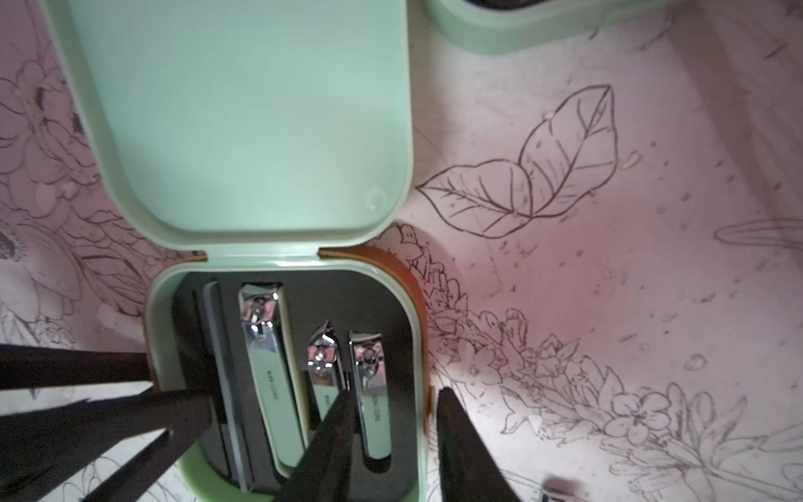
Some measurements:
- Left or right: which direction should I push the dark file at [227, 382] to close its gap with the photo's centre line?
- right
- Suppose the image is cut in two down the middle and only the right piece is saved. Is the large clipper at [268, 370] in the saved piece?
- no
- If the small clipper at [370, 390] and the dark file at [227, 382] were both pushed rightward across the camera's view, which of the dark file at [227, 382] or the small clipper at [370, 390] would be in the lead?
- the small clipper
